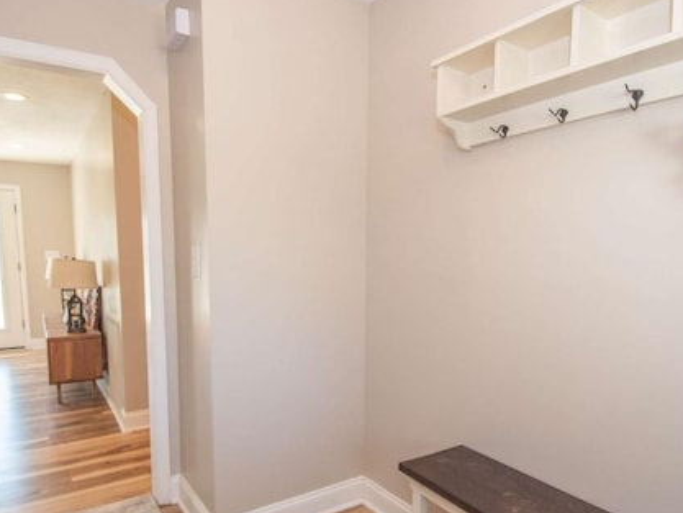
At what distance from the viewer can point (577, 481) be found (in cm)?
145

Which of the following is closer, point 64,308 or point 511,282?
point 511,282

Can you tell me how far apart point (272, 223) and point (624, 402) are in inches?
58.7

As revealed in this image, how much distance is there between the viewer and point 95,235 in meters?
4.57

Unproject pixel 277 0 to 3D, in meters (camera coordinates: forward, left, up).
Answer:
(2.09, 0.28, 1.12)

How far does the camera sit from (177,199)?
2.30 m

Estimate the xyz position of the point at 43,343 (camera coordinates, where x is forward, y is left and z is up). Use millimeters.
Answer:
(6425, 4320, -1268)

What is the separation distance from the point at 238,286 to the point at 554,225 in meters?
1.27

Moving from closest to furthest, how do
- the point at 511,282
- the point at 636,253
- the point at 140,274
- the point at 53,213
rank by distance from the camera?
the point at 636,253
the point at 511,282
the point at 140,274
the point at 53,213

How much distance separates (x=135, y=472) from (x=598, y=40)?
3.13 m

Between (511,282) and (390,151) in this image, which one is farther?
(390,151)

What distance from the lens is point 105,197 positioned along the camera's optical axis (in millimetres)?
3869

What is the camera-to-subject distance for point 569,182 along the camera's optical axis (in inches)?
59.2

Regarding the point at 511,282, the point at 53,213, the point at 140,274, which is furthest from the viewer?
the point at 53,213

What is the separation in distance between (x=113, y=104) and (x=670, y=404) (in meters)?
3.61

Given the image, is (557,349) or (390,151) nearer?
(557,349)

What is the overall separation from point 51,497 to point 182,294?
1.42 metres

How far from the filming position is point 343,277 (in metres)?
2.30

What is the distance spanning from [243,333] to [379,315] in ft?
2.28

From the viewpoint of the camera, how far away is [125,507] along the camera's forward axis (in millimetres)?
2311

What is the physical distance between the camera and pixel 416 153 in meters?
2.07

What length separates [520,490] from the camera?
1.49 metres

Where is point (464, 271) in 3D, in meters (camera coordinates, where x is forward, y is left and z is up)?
(1.84, -0.49, -0.06)
